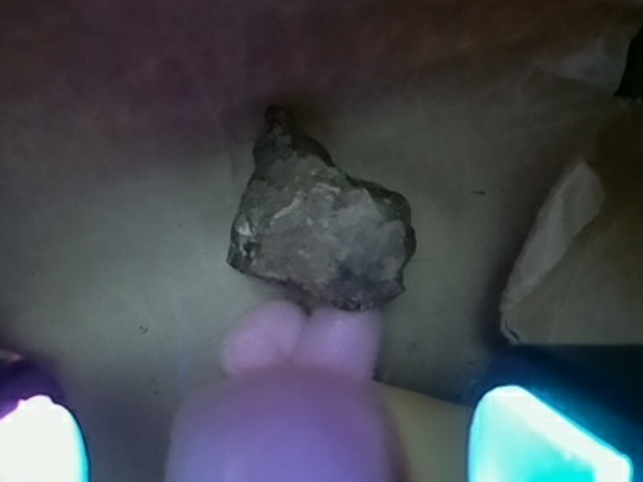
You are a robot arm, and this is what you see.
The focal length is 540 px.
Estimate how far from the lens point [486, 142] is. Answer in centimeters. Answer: 12.4 centimeters.
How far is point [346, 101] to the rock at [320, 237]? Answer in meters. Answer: 0.042 meters.
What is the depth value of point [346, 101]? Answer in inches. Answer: 4.8 inches.
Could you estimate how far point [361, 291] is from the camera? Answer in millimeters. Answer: 98 millimeters.
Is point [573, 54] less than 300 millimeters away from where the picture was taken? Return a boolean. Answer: True
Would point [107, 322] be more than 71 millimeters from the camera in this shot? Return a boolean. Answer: True
